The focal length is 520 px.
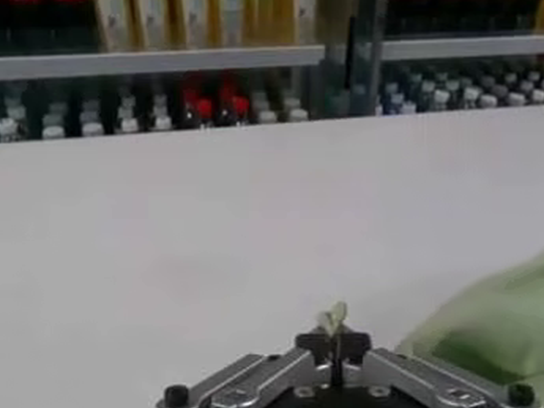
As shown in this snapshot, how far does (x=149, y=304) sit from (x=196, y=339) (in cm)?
4.4

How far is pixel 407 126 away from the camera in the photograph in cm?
55.9

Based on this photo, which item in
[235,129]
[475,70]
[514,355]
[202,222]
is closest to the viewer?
[514,355]

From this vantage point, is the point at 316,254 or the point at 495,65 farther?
the point at 495,65

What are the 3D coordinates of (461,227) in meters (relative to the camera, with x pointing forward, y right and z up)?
(0.405, 0.151, -0.019)

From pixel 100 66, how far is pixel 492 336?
2.873ft

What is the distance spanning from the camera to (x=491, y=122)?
22.72 inches

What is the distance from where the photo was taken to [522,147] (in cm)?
52.8

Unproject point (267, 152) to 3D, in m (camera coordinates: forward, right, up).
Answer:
(0.504, -0.004, 0.050)

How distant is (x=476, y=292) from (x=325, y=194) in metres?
0.155

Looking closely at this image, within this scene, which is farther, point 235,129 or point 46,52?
point 46,52

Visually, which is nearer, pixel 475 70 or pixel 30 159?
pixel 30 159

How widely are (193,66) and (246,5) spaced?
0.514 ft

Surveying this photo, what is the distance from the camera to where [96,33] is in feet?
3.207

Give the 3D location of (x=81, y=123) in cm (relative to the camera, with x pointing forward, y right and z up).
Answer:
(108.8, -38.9, 16.4)

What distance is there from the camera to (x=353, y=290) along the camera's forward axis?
343mm

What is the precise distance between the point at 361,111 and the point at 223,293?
2.530 ft

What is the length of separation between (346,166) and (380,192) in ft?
0.171

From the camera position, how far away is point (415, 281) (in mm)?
352

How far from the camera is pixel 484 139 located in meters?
0.539

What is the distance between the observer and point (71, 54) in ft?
3.130

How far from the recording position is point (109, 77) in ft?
3.974

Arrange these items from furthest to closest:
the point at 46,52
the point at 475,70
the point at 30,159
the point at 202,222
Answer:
the point at 475,70
the point at 46,52
the point at 30,159
the point at 202,222
